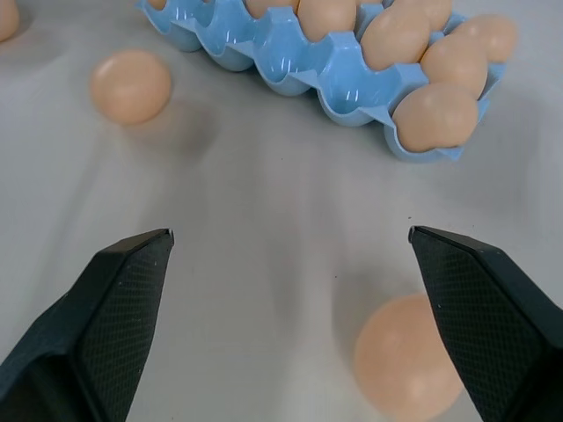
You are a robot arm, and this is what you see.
the point at [437, 149] vs the point at [112, 287] depth delta	14 cm
the point at [433, 97] z distance from camera	20 cm
the point at [18, 352] depth estimate	5 cm
the point at [413, 241] camera depth	10 cm
the point at [384, 168] distance from lens	22 cm
lens-to-point at [146, 252] distance	8 cm
Euclidean the point at [18, 352]–the point at [384, 168]	20 cm
spatial distance the point at [433, 97] to the point at [146, 252]	19 cm
